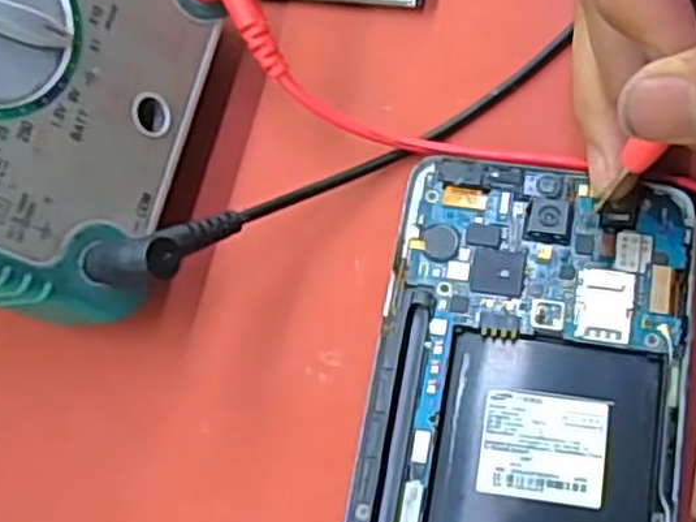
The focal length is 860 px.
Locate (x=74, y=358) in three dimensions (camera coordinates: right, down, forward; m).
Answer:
(-0.069, 0.025, 0.237)

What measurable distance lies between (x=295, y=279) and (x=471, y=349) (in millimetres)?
51

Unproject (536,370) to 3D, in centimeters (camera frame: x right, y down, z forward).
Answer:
(4.8, 2.8, 21.4)

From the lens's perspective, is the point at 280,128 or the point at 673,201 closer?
the point at 673,201

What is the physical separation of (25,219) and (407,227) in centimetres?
9.0

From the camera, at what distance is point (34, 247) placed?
0.20m

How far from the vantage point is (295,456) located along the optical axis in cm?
22.1

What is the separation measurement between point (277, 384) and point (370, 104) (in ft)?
0.27

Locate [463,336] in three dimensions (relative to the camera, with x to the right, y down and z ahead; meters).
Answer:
(0.030, 0.019, 0.219)

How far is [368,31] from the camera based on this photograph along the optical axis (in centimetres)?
25.5

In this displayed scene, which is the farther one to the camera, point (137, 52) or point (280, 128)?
point (280, 128)

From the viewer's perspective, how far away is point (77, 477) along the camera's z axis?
0.23m

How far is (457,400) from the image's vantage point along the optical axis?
215mm

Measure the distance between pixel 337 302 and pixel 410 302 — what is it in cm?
2.1

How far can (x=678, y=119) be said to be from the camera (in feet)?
0.57

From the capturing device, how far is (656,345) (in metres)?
0.21

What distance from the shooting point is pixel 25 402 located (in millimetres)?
235

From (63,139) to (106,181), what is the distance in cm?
1.4

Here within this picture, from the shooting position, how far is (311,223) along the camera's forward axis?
23.8 centimetres

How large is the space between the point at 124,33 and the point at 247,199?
5.3 centimetres
